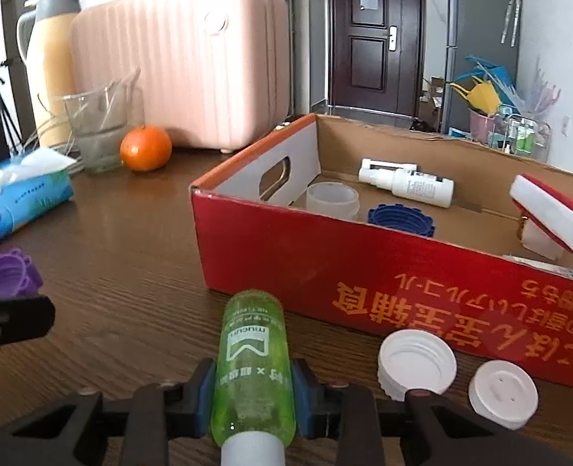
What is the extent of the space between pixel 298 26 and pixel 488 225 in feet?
12.669

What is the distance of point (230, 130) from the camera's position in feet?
1.487

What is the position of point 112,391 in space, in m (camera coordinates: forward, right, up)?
(0.165, -0.089, -0.080)

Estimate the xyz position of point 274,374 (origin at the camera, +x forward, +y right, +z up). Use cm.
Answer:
(11.7, -0.4, -4.6)

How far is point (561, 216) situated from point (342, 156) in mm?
244

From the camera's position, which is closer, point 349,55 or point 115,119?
point 115,119

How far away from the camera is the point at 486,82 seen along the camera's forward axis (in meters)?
2.077

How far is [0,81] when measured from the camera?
1751 mm

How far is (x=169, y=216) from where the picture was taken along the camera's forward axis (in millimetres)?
333

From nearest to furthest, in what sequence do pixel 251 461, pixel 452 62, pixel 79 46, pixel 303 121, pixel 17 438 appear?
1. pixel 17 438
2. pixel 251 461
3. pixel 303 121
4. pixel 79 46
5. pixel 452 62

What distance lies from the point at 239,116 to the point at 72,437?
1.396ft

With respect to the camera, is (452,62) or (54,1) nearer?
(54,1)

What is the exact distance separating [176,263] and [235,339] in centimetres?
15.2

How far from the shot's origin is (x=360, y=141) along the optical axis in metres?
0.380

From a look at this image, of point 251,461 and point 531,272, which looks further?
point 531,272

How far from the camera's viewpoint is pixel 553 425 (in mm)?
143

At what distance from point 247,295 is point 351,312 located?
2.84 inches

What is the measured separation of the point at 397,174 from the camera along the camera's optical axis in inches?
14.24

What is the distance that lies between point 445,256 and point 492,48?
9.652ft

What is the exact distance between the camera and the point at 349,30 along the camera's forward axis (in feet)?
13.389

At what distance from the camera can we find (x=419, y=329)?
0.617ft

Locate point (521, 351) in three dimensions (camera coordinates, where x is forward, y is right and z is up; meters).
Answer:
(0.167, 0.130, -0.059)

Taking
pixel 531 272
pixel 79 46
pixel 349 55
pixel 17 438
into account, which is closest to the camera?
pixel 17 438
